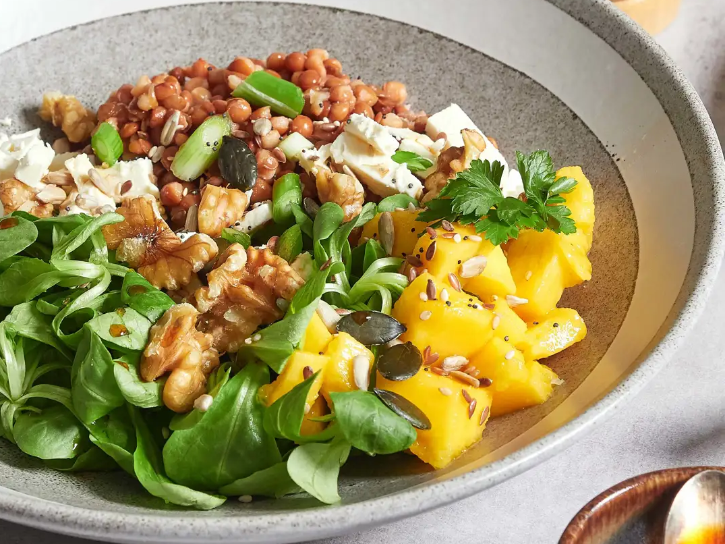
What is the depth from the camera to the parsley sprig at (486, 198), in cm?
72.8
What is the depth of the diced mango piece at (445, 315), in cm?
70.6
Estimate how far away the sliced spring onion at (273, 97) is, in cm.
78.5
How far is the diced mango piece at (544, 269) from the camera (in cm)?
72.7
